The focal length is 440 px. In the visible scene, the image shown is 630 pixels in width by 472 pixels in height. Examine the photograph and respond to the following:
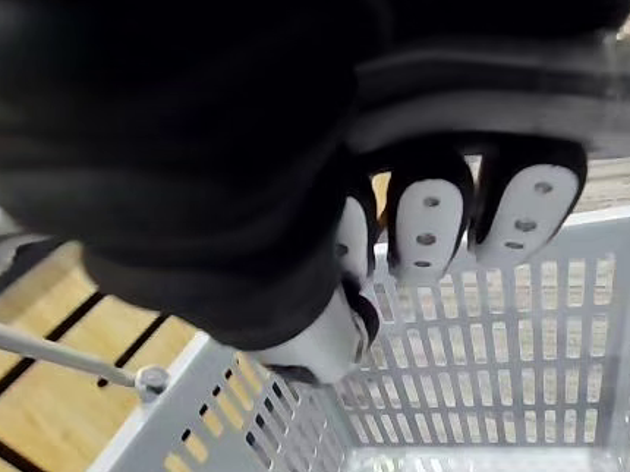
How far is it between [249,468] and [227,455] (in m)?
0.026

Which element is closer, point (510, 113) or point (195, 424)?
point (510, 113)

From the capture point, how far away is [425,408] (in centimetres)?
32.9

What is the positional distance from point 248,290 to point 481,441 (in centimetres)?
34.0

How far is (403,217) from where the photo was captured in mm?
92

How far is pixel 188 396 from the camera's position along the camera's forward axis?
0.749 ft

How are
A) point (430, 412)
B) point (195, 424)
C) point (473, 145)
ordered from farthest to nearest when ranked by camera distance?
point (430, 412)
point (195, 424)
point (473, 145)

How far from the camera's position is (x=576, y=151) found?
0.075 metres

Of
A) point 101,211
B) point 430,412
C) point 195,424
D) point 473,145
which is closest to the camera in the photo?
point 101,211

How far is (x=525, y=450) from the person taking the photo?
1.042ft

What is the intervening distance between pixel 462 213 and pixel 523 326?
228 millimetres

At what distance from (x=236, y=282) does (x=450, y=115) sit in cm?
4.3

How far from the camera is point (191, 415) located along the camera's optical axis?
0.227 metres

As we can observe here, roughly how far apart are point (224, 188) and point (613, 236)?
0.254 metres

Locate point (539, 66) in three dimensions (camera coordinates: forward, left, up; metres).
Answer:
(0.064, -0.032, 0.024)

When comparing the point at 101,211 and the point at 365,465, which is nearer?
the point at 101,211

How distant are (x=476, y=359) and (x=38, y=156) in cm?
30.6

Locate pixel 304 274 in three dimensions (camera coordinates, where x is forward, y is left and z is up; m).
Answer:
(0.068, 0.002, -0.006)

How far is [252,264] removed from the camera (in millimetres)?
63

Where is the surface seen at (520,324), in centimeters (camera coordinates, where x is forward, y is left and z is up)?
(27.9, -13.7, -5.8)

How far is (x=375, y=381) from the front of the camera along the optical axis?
1.088ft

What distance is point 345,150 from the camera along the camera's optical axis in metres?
0.070

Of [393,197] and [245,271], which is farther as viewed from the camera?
[393,197]
